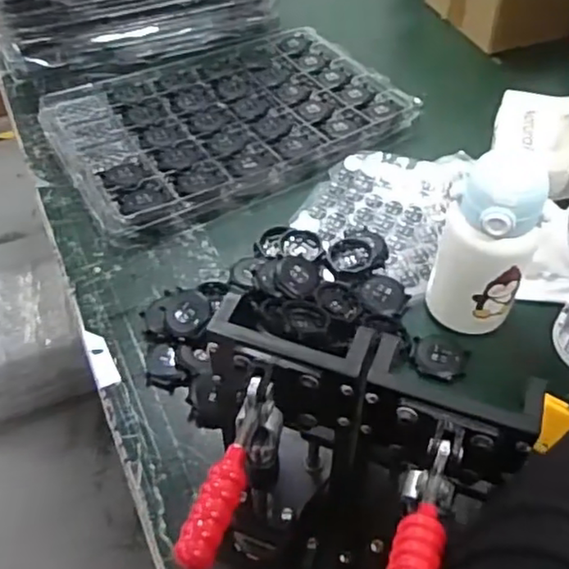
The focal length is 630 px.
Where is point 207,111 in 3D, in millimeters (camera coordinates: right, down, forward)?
(-105, -240, 866)

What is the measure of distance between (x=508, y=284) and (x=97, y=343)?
0.401 meters

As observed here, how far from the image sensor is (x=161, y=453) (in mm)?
552

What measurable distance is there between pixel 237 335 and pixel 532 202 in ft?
0.950

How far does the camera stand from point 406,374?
605 mm

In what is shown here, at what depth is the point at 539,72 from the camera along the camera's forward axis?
0.949 metres

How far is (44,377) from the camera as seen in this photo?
146.7 centimetres

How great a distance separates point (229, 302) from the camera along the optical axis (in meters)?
0.402

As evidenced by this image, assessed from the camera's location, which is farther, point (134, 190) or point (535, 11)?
point (535, 11)

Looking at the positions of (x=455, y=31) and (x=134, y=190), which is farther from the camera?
(x=455, y=31)

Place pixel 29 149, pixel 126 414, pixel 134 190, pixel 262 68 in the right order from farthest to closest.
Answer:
pixel 262 68 → pixel 29 149 → pixel 134 190 → pixel 126 414

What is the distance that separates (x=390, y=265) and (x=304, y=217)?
4.77 inches

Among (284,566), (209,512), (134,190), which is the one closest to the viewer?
(209,512)

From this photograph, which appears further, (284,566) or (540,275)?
(540,275)

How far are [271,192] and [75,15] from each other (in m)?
0.447

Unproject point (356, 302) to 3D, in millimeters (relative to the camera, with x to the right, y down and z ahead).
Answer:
(74, 17, 645)

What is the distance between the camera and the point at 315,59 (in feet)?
3.151

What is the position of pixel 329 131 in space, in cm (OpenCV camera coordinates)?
(5.9, -20.1, 82.0)

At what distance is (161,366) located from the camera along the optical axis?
61.3 centimetres

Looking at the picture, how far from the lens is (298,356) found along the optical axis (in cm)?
36.5

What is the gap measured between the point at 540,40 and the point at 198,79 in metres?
0.537

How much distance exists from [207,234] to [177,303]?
13.0 cm

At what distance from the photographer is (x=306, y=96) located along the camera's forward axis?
0.901 meters
